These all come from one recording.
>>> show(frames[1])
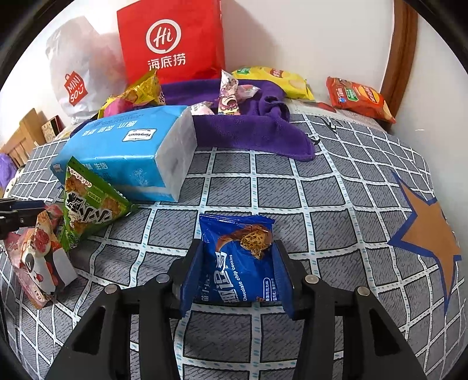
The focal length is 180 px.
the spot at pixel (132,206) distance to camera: 5.5 in
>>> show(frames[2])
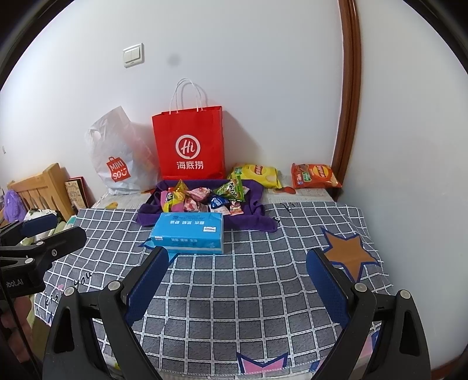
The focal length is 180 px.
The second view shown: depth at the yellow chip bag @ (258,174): 25.1 in
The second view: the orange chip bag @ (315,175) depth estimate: 25.0 in
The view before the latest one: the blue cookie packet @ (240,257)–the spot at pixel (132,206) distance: 4.1 in
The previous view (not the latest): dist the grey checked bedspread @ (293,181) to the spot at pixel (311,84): 15.4 in
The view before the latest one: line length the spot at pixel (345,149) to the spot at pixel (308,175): 3.5 in
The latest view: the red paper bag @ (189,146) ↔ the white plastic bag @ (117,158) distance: 10.4 in
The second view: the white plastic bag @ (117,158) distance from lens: 20.2 in
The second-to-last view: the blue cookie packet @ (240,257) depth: 4.1 in
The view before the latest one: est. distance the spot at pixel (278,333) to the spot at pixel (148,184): 5.4 in
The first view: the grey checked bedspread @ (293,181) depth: 6.4 in
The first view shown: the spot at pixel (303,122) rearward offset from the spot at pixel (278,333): 6.1 in
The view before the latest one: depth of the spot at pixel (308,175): 6.7 in
